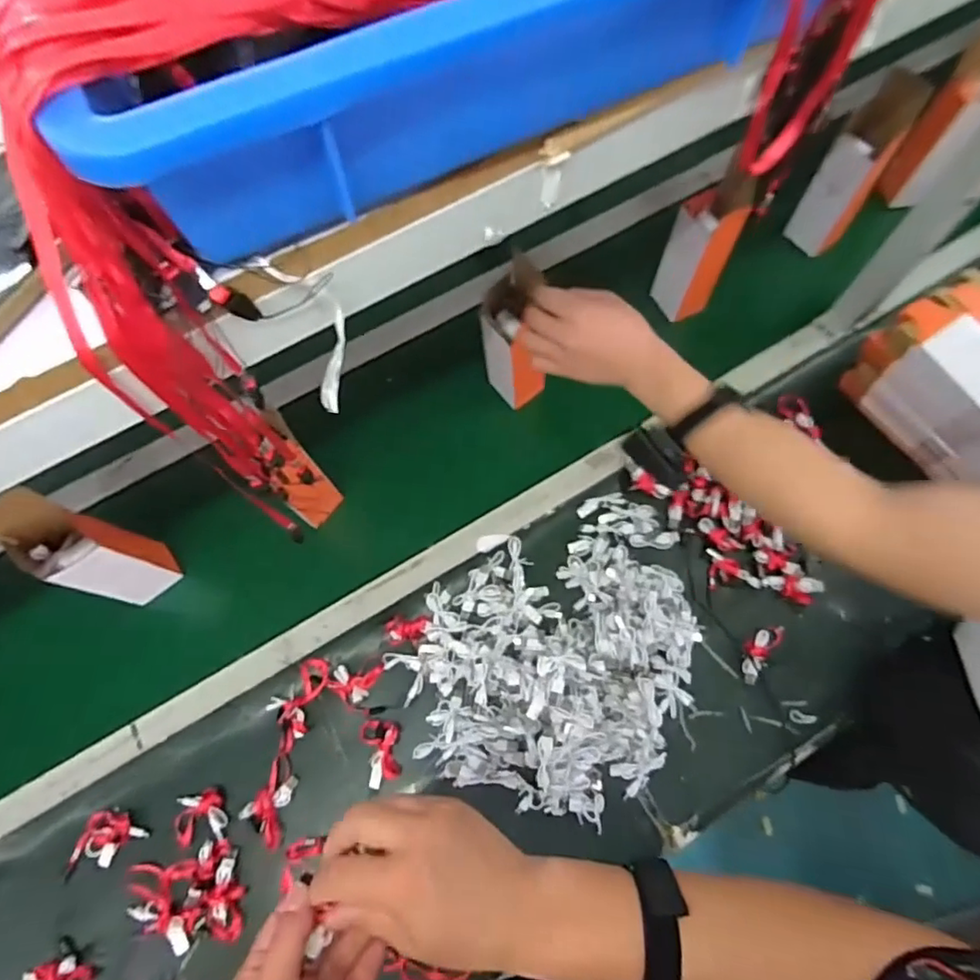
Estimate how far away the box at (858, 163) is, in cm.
83.2
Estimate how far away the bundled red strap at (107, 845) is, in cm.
67.0
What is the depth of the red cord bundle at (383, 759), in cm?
69.9
